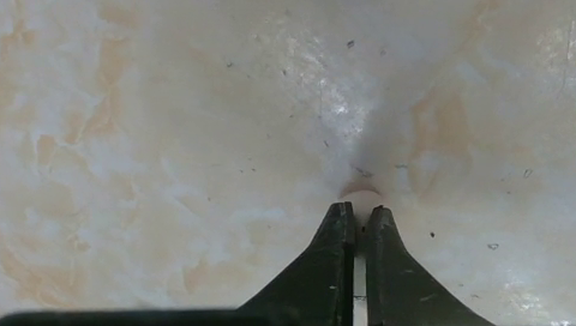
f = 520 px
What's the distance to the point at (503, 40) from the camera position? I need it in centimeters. 12.1 cm.
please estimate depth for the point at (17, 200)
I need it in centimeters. 21.5 cm.
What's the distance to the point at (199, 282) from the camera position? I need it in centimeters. 20.9 cm.
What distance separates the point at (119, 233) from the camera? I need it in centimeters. 20.7 cm.
